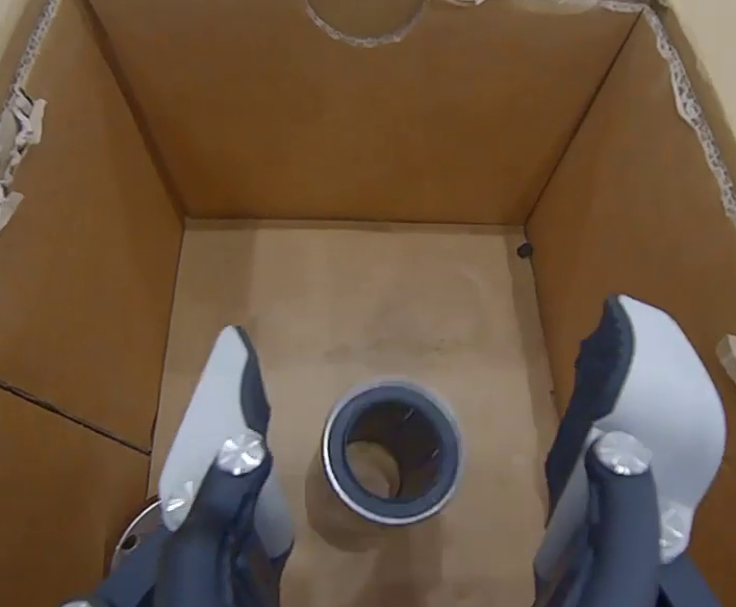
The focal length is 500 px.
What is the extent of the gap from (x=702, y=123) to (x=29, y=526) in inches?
10.23

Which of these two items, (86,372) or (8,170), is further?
(86,372)

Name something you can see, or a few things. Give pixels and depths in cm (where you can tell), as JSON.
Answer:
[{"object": "box", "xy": [341, 109], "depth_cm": 24.5}, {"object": "ring", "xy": [394, 453]}]

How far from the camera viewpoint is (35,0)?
173 mm

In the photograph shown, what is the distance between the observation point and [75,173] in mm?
190

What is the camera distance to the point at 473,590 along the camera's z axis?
233 mm

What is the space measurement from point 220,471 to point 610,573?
0.206 feet

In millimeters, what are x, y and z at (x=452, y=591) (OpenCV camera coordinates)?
(39, 142, 233)

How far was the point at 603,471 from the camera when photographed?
0.227 feet

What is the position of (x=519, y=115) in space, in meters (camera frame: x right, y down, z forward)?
(0.073, -0.093, 0.248)

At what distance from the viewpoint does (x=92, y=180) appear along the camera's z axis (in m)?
0.20

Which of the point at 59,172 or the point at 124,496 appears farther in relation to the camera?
the point at 124,496

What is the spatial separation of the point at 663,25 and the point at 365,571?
0.27 metres

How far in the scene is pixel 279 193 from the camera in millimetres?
298

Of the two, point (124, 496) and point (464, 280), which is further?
point (464, 280)

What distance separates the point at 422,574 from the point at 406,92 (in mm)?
232

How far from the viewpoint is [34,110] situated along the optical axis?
0.545ft

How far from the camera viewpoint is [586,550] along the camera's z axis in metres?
0.07
